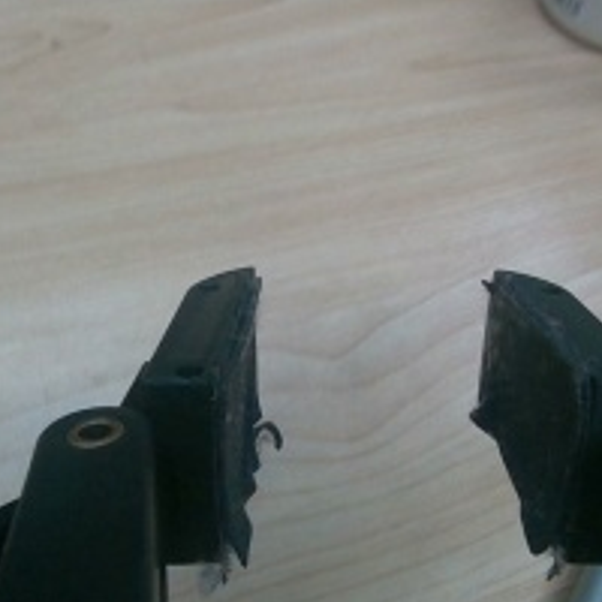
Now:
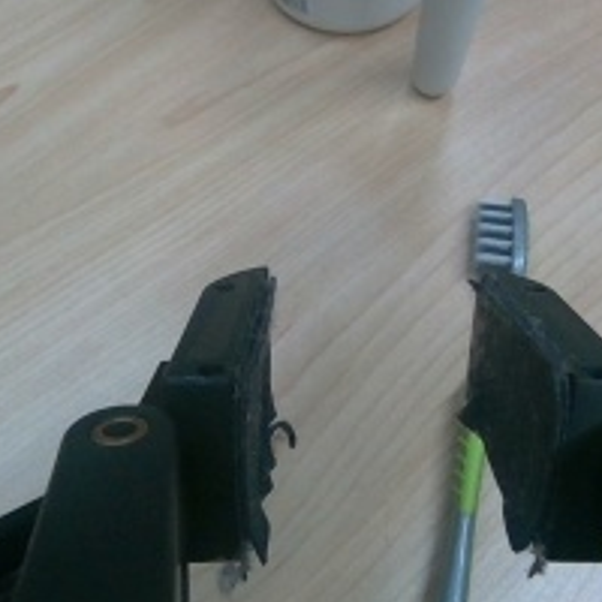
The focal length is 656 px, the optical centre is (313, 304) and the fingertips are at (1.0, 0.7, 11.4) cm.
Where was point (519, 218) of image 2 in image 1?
out of view
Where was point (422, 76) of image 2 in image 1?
out of view
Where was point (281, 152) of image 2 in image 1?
[516, 123]
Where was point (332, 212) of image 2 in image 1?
[554, 187]
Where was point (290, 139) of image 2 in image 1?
[527, 116]
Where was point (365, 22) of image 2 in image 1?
out of view
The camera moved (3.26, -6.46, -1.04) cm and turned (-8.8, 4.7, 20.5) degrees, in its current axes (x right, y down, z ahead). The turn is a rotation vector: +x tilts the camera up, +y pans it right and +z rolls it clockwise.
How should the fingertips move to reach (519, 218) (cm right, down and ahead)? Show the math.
Match in image 1: out of view, so can't triangulate
Depth ~ 21.5 cm
Right of the camera = (x - centre x) * depth / focal length = (519 - 313) * 21.5 / 656 = 6.8 cm
Down from the camera = (y - centre y) * depth / focal length = (218 - 304) * 21.5 / 656 = -2.8 cm
Offset = (right, down, depth) - fingertips = (6.8, -2.8, 21.5) - (1.0, 0.7, 11.4) = (5.8, -3.5, 10.1) cm
Between the fingers? no
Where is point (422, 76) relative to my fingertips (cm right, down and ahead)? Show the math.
Match in image 1: out of view, so can't triangulate
Depth ~ 23.7 cm
Right of the camera = (x - centre x) * depth / focal length = (422 - 313) * 23.7 / 656 = 3.9 cm
Down from the camera = (y - centre y) * depth / focal length = (76 - 304) * 23.7 / 656 = -8.2 cm
Offset = (right, down, depth) - fingertips = (3.9, -8.2, 23.7) - (1.0, 0.7, 11.4) = (2.9, -8.9, 12.3) cm
Between the fingers? no
